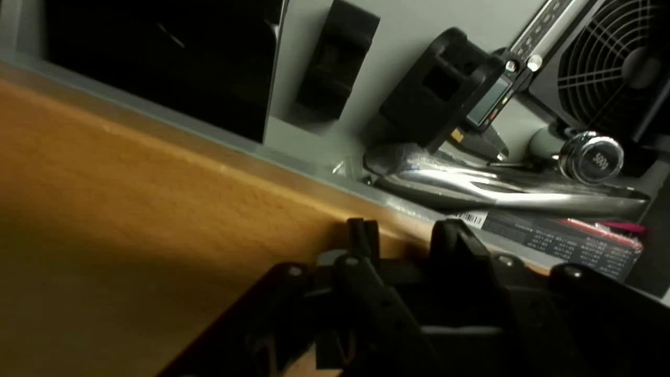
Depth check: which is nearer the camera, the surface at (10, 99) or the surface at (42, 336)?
That would be the surface at (10, 99).
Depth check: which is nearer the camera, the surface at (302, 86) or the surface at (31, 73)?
That would be the surface at (31, 73).
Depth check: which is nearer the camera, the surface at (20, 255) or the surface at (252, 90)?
That would be the surface at (20, 255).
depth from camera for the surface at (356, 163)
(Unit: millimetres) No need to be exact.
Roughly 319 mm from the viewpoint.
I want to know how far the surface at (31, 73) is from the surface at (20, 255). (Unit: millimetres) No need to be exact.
They're about 88 mm apart.
